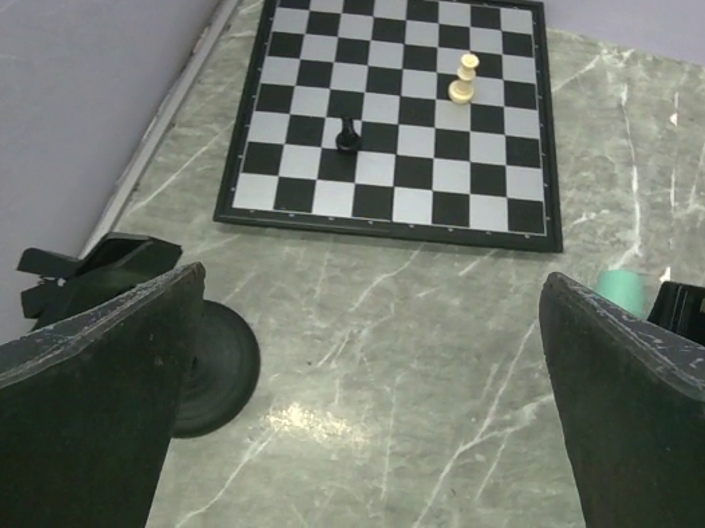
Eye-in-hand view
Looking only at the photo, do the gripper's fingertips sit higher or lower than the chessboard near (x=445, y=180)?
Lower.
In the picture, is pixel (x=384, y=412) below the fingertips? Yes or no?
Yes.
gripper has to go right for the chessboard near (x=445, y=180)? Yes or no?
Yes.
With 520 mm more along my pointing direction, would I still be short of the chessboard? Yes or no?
No.
